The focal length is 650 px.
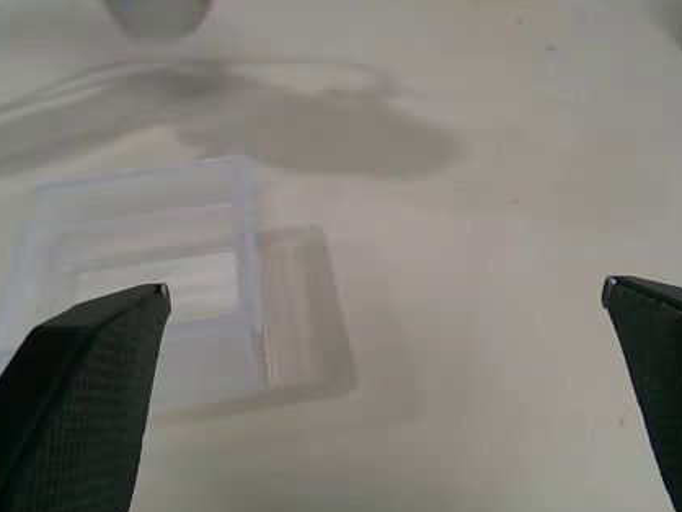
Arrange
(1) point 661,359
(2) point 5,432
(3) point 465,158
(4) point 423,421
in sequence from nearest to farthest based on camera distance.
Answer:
1. (2) point 5,432
2. (1) point 661,359
3. (4) point 423,421
4. (3) point 465,158

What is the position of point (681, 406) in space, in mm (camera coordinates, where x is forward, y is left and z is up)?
(82, -44, -19)

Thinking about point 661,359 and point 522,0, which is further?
point 522,0

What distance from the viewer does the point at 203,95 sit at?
1.374 ft

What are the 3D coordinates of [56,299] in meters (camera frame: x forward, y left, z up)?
(0.278, 0.123, -0.019)

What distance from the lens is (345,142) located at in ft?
1.200

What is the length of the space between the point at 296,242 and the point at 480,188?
0.099 meters

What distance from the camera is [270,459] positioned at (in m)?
0.214

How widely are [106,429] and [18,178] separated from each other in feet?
1.065

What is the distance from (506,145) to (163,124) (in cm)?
20.4

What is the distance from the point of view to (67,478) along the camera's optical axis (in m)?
0.066

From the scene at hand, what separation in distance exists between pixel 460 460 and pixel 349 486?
0.037m

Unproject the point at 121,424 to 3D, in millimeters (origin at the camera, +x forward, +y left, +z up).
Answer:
(82, 28, -21)

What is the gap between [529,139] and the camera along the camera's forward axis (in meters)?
0.359

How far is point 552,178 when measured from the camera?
329mm

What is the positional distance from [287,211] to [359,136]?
7.8 centimetres

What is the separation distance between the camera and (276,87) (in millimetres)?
422

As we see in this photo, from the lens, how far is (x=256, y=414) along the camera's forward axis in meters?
0.230

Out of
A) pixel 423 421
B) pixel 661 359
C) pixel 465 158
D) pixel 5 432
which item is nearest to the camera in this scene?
pixel 5 432

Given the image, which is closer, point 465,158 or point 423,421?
point 423,421

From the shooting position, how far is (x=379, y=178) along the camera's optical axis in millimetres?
336

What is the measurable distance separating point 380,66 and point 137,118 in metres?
0.165

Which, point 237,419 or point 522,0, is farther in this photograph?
point 522,0
